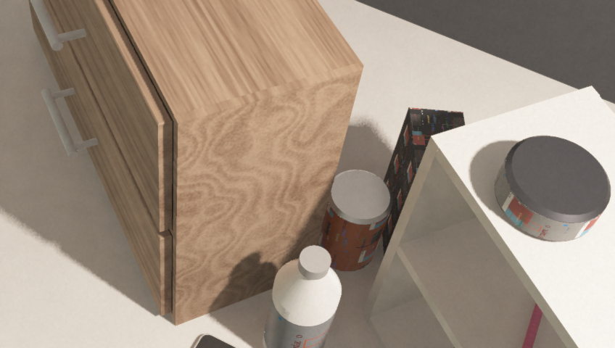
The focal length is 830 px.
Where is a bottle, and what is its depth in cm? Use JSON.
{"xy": [302, 301], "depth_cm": 79.9}
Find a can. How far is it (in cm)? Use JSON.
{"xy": [355, 219], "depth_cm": 90.0}
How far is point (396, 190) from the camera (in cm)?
96.3
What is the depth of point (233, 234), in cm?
82.0
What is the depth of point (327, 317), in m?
0.82
